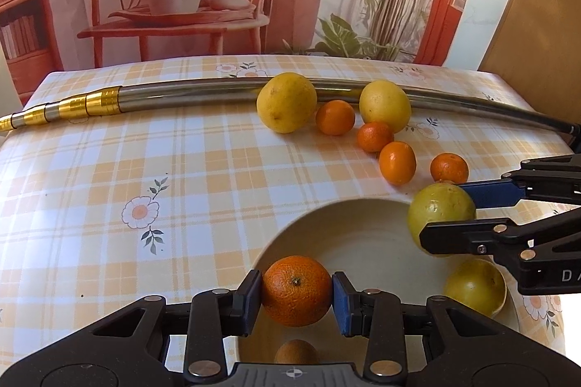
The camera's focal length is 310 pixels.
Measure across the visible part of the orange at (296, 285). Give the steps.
True size ≈ 3.5 cm
Edge pixels: (296, 255), (296, 326)
Apparent size = 326 - 255 = 71 px
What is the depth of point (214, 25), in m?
0.60
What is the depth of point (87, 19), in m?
0.50
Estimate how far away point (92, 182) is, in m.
0.23
